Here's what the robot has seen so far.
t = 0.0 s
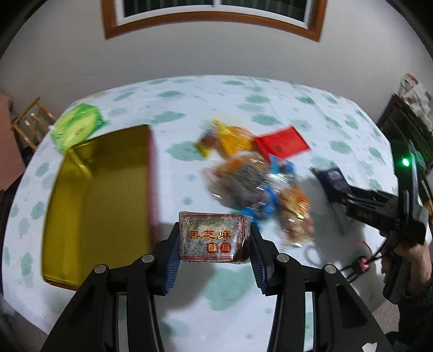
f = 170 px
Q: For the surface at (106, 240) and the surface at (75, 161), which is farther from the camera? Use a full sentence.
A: Seen from the camera, of the surface at (106, 240) and the surface at (75, 161) the further one is the surface at (75, 161).
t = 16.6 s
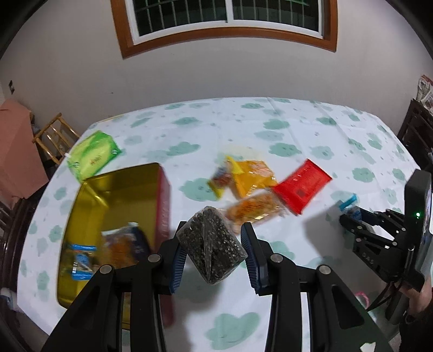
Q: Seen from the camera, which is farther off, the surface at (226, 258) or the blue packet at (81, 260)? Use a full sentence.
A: From the camera's viewpoint, the farther of the surface at (226, 258) and the blue packet at (81, 260) is the blue packet at (81, 260).
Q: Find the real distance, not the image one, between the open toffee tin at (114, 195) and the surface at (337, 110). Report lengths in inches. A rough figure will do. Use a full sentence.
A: The distance of the open toffee tin at (114, 195) from the surface at (337, 110) is about 28 inches.
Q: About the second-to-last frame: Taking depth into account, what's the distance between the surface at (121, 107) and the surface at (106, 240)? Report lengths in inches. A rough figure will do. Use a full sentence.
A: Measured point to point, the surface at (121, 107) and the surface at (106, 240) are 14 inches apart.
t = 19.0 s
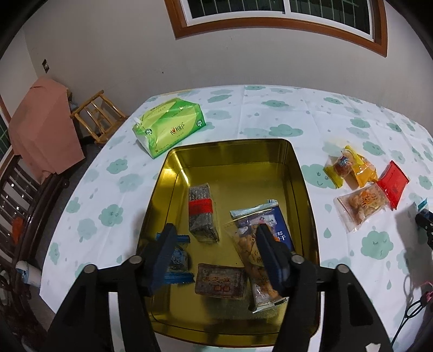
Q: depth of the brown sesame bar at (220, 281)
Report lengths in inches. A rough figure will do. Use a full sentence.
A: The camera sees the brown sesame bar at (220, 281) at a depth of 6 inches.
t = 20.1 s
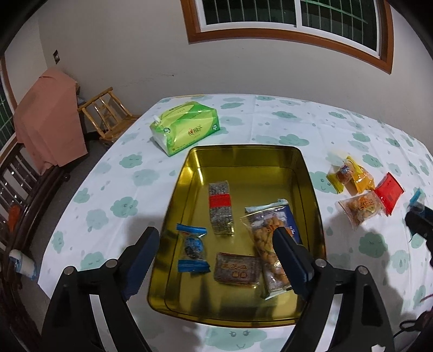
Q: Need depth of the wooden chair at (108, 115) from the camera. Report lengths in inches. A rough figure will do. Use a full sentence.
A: The camera is separated from the wooden chair at (108, 115) by 49 inches.
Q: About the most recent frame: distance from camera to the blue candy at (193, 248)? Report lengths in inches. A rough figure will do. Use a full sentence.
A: The blue candy at (193, 248) appears at a camera distance of 7 inches.
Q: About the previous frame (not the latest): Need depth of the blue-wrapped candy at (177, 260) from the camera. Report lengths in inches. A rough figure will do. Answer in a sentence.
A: The distance between the camera and the blue-wrapped candy at (177, 260) comes out to 6 inches.
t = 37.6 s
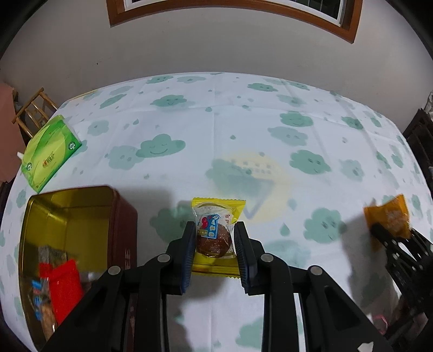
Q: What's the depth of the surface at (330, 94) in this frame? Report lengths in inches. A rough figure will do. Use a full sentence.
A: The distance between the lens and the surface at (330, 94) is 13 inches.
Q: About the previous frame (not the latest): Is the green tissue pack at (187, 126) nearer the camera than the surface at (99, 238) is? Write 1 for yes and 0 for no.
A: 0
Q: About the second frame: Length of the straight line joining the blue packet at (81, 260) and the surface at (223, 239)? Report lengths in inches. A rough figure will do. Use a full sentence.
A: distance from the blue packet at (81, 260) to the surface at (223, 239) is roughly 10 inches
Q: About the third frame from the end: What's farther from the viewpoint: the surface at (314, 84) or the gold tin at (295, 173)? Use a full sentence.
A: Comparing the gold tin at (295, 173) and the surface at (314, 84), the more distant object is the surface at (314, 84).
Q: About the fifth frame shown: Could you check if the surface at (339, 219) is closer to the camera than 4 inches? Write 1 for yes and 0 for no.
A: 0
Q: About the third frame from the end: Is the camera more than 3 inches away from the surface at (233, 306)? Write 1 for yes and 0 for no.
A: 1
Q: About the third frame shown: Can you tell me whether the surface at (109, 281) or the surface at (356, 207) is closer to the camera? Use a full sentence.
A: Between the surface at (109, 281) and the surface at (356, 207), the one that comes first in depth is the surface at (109, 281).
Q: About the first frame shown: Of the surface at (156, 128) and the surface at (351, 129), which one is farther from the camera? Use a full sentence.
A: Of the surface at (351, 129) and the surface at (156, 128), the camera is farther from the surface at (351, 129).
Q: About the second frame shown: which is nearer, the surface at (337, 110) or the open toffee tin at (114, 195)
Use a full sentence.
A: Depth-wise, of the surface at (337, 110) and the open toffee tin at (114, 195), the nearer is the open toffee tin at (114, 195).
